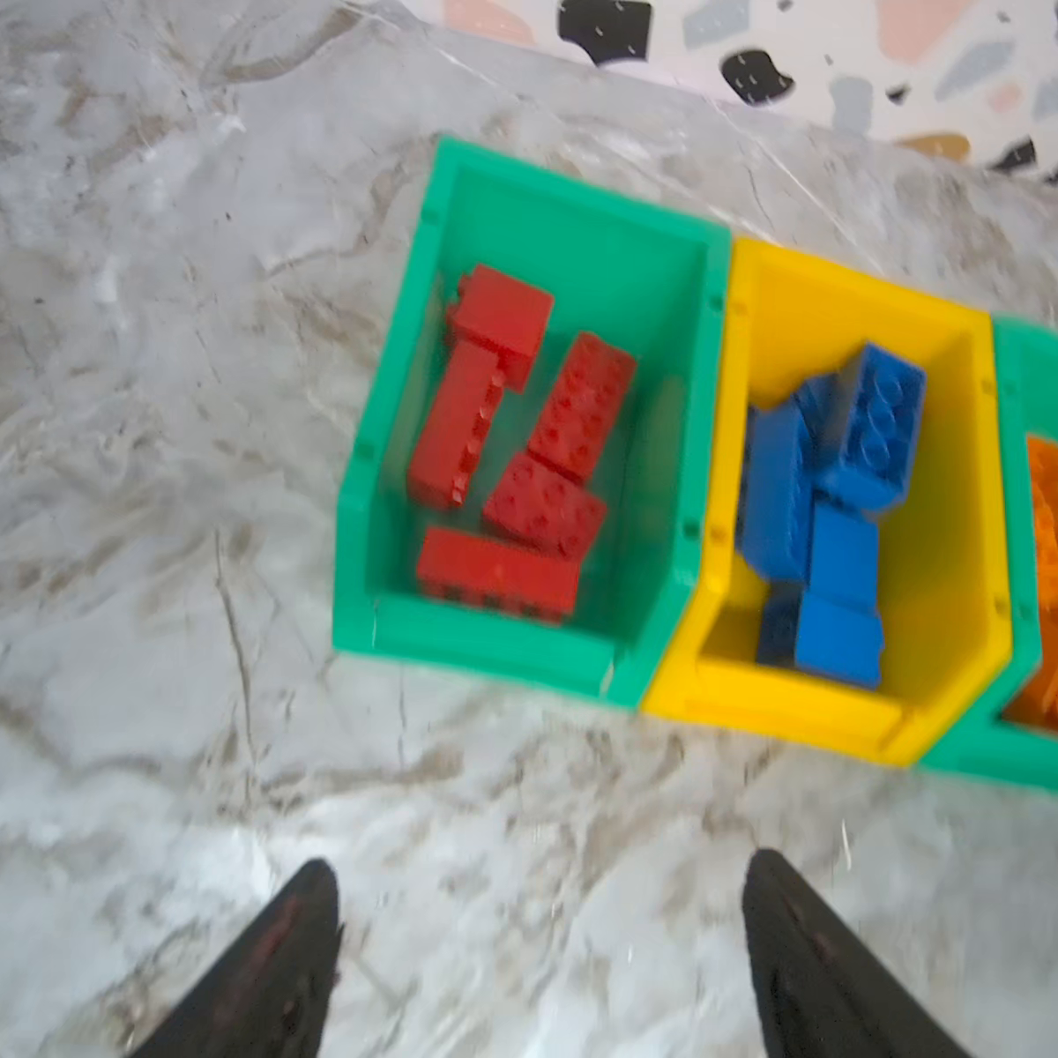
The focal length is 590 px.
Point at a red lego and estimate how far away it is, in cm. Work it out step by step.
Pixel: (471, 391)
Opposite edges: (428, 507), (483, 349)
Apparent size = sqrt((483 - 428)^2 + (507 - 349)^2) = 167 px
Actual size: about 6.8 cm
Depth = focal length * actual size / apparent size = 590 * 6.8 / 167 = 24.0 cm
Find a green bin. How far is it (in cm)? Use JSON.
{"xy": [629, 262], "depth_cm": 25.1}
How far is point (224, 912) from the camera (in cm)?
22.1
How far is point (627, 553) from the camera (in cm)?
25.6
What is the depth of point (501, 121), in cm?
32.8
